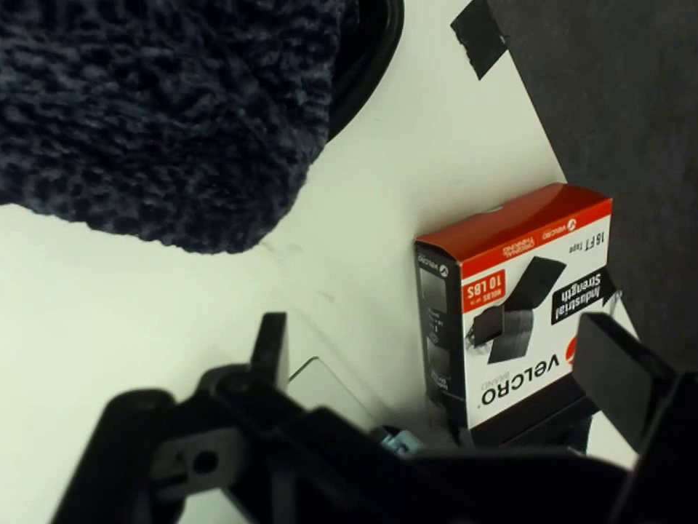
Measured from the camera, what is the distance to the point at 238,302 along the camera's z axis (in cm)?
37.3

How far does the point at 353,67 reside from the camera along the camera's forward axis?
0.324m

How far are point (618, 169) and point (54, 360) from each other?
1971 millimetres

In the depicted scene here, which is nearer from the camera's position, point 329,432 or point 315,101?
point 329,432

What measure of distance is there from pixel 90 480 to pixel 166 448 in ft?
0.053

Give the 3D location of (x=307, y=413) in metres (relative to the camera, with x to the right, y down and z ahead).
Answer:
(-0.008, 0.028, 0.098)

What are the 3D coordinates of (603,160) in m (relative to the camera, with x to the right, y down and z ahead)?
(0.857, -0.343, 1.844)

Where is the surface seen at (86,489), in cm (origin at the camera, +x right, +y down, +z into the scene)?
(-4.2, 3.7, 8.4)

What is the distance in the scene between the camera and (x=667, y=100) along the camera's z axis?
189.5cm

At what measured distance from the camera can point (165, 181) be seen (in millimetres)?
244

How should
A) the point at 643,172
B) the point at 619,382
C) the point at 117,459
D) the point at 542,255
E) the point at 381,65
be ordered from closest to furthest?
the point at 117,459 → the point at 619,382 → the point at 381,65 → the point at 542,255 → the point at 643,172

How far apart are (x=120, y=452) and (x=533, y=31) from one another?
5.441ft

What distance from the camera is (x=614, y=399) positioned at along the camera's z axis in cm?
14.1

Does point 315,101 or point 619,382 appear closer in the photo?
point 619,382

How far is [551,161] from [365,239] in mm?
195

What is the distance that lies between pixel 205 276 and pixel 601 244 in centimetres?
33.1

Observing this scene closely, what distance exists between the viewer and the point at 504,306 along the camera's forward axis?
1.406ft

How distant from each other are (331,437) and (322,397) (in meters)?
0.366

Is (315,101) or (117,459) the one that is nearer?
(117,459)

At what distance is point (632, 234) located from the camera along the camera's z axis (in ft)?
6.849

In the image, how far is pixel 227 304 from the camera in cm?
37.0

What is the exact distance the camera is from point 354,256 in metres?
0.409

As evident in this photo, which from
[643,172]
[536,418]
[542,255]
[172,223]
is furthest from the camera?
[643,172]
